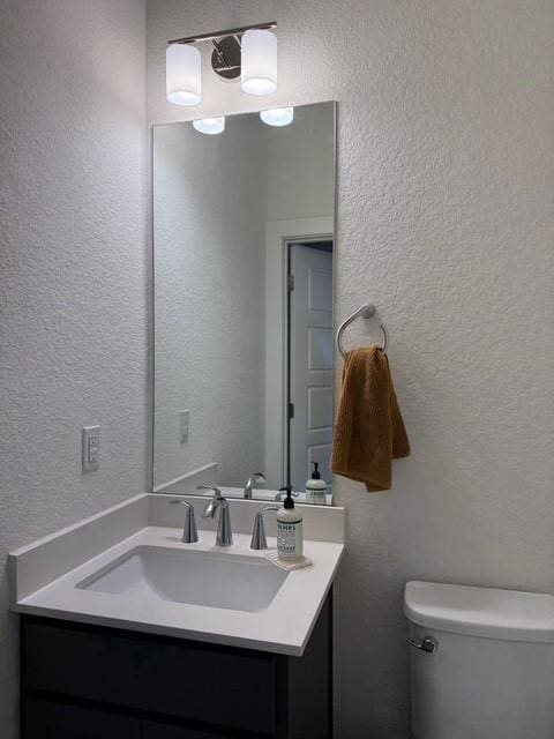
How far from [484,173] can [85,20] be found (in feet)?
3.68

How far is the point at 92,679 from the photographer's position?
111 centimetres

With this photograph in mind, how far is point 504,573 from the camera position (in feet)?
4.63

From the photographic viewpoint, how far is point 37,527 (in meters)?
1.21

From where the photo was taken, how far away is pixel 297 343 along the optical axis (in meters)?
1.56

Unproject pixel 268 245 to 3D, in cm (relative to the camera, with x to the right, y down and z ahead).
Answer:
(-3, -38, 161)

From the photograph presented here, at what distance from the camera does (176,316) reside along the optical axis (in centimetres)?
169

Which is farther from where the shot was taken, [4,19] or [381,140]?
[381,140]

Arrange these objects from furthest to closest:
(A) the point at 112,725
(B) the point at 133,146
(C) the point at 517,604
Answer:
(B) the point at 133,146 → (C) the point at 517,604 → (A) the point at 112,725

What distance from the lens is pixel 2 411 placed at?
1105 mm

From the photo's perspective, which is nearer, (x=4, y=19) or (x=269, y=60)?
(x=4, y=19)

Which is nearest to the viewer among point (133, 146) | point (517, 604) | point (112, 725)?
point (112, 725)

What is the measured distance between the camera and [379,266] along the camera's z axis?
1.49 meters

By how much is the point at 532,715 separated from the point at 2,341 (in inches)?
57.3

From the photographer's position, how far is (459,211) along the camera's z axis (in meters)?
1.43

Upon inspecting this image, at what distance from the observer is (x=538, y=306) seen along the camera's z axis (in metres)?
1.38

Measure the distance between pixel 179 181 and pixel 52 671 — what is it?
138 cm

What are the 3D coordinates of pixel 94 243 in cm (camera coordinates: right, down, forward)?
(-49, -34, 141)

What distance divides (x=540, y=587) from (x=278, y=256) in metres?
1.16

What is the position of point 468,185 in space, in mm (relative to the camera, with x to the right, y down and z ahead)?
(518, -499, 1428)

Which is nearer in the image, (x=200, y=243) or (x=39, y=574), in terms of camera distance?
(x=39, y=574)

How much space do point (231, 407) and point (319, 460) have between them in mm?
322

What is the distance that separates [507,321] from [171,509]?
113 cm
